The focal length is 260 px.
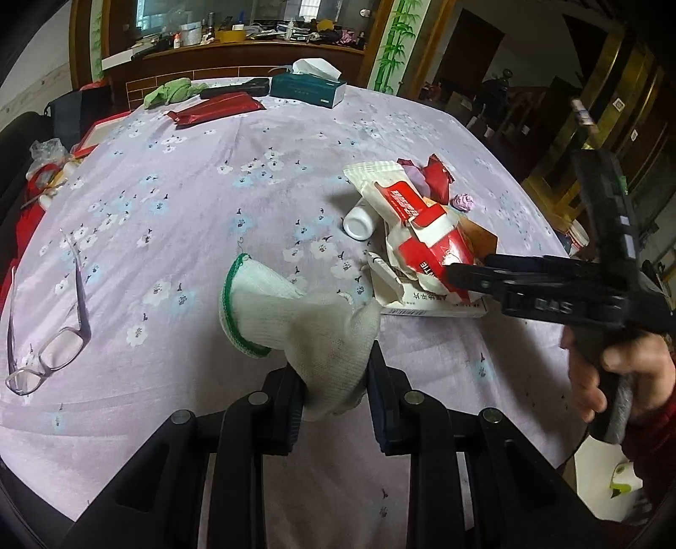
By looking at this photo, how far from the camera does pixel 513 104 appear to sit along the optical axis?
207.0 centimetres

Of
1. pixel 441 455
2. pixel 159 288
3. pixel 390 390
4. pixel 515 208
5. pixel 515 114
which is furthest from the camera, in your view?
pixel 515 114

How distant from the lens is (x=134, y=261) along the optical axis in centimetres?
18.8

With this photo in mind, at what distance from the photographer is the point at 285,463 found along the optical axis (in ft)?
0.444

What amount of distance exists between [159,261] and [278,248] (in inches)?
4.45

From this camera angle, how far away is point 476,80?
9.661ft

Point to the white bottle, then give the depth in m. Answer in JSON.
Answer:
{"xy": [359, 221], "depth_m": 0.236}

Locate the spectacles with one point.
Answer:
(62, 350)

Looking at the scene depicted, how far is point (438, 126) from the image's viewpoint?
0.544m

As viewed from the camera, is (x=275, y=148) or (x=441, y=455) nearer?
(x=441, y=455)

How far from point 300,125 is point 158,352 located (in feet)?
1.279

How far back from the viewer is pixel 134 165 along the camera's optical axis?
10.10 inches

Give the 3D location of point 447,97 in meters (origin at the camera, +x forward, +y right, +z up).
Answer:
(3.299, 1.869, 3.105)

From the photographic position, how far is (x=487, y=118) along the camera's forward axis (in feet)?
7.894

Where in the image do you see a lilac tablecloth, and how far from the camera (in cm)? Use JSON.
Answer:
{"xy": [203, 177], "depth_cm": 26.3}

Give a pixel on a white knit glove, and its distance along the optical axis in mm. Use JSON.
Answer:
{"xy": [296, 325], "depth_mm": 104}

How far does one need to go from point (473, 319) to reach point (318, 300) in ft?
0.611

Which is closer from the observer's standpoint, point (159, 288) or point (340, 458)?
point (340, 458)

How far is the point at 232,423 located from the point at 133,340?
0.158 m

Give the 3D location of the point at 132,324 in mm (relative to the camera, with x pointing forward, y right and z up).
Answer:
(159, -164, -34)

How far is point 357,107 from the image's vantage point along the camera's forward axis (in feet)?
1.590
